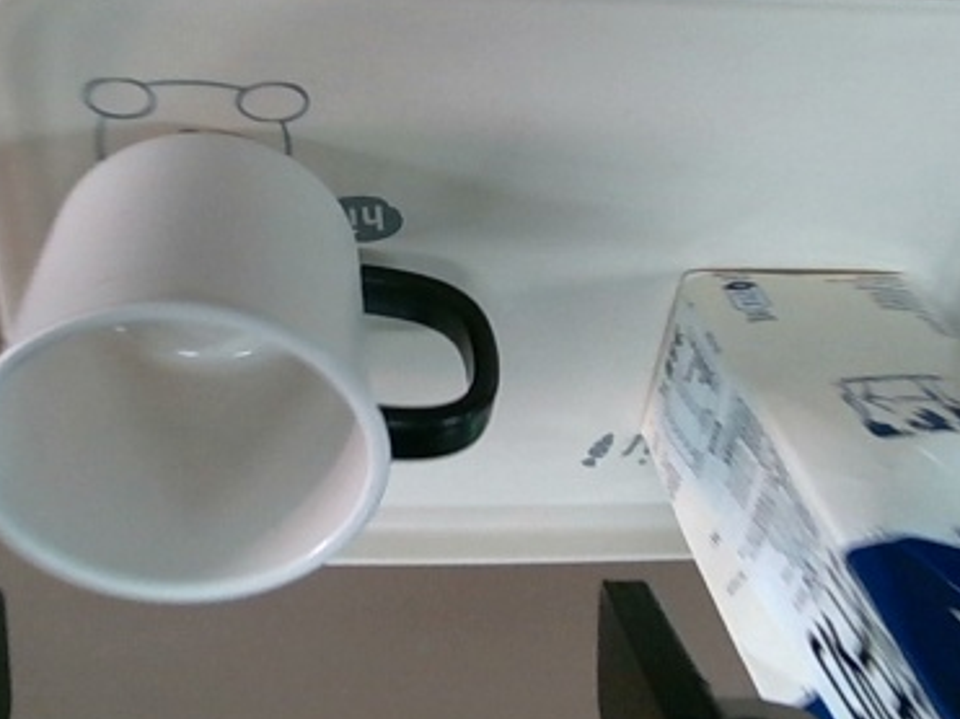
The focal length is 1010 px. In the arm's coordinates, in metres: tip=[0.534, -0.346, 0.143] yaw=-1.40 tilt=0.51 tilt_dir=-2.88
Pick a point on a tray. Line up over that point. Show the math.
Tray: pixel (557, 146)
Spot straight below the gripper: (308, 320)
Gap right in the image: about 0.070 m
Gap up in the image: about 0.002 m
Image right, in the arm's axes = (cos(yaw), sin(yaw)) = (cos(-1.40), sin(-1.40)) = (0.170, -0.985)
Image up, in the arm's axes = (-sin(yaw), cos(yaw)) = (0.985, 0.170)
Move = gap right * image right + gap up * image up = 0.070 * (0.170, -0.985) + 0.002 * (0.985, 0.170) = (0.014, -0.069) m
Goal = tip + move = (0.534, -0.346) + (0.014, -0.069) = (0.548, -0.415) m
Length of the move = sqrt(0.014^2 + (-0.069)^2) = 0.070 m
Lined up to begin with (within 0.02 m)? 0.070 >= 0.02, so no
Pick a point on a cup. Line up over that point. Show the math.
Cup: pixel (177, 435)
Spot straight below the gripper: (308, 320)
Gap right in the image: about -0.040 m
Gap up in the image: about -0.064 m
Image right, in the arm's axes = (cos(yaw), sin(yaw)) = (cos(-1.40), sin(-1.40)) = (0.170, -0.985)
Image up, in the arm's axes = (-sin(yaw), cos(yaw)) = (0.985, 0.170)
Move = gap right * image right + gap up * image up = -0.040 * (0.170, -0.985) + (-0.064) * (0.985, 0.170) = (-0.070, 0.029) m
Goal = tip + move = (0.534, -0.346) + (-0.070, 0.029) = (0.464, -0.317) m
Length of the move = sqrt((-0.070)^2 + 0.029^2) = 0.076 m
Lined up to begin with (within 0.02 m)? 0.076 >= 0.02, so no
